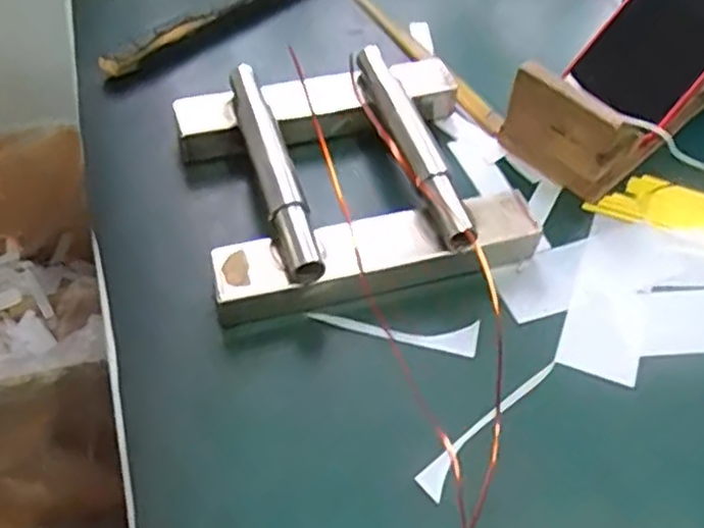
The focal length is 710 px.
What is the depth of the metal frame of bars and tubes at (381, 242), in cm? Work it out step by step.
Edges: (215, 300), (540, 228)
True size: about 21.7 cm
Size in the image = sqrt((540 - 215)^2 + (300 - 228)^2) = 333 px
Depth = focal length * true size / size in the image = 710 * 21.7 / 333 = 46.3 cm
